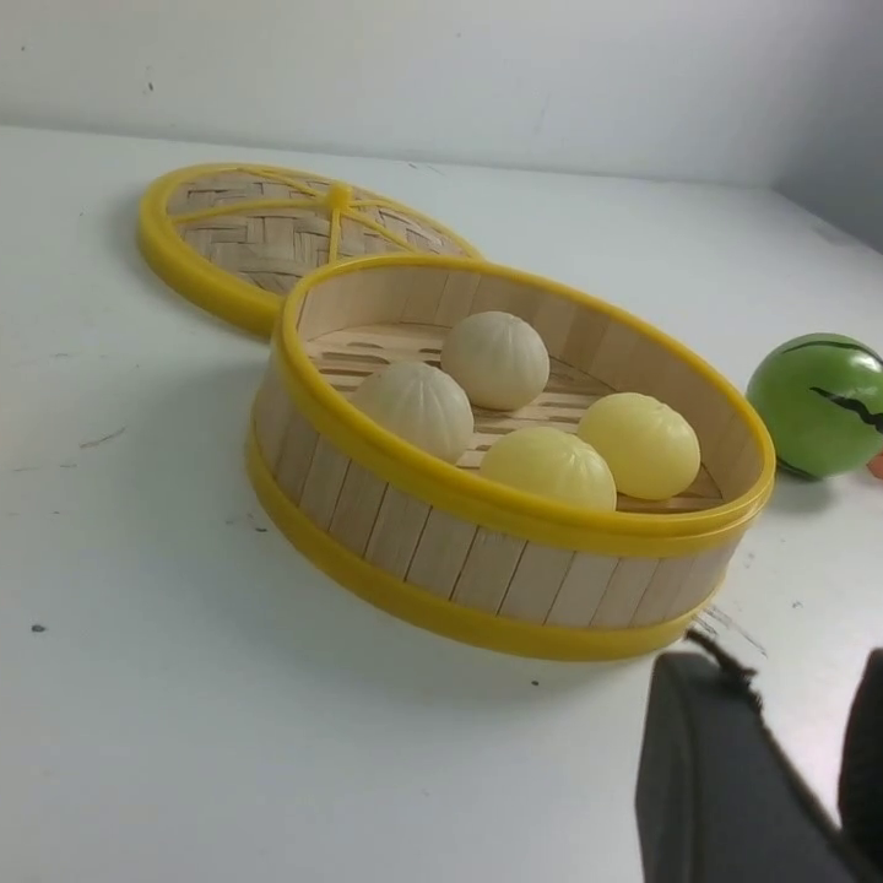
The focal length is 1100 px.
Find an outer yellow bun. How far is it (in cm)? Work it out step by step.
Location: (634, 431)
Edge pixels: (607, 396), (681, 491)
Apparent size = sqrt((681 - 607)**2 + (491 - 396)**2) = 120 px
Physical size ~ 5.3 cm
Distance from the camera = focal length * physical size / apparent size = 1100 * 5.3 / 120 = 48.6 cm
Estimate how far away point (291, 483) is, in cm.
44.1
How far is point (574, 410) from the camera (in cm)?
55.4
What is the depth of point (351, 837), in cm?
33.3
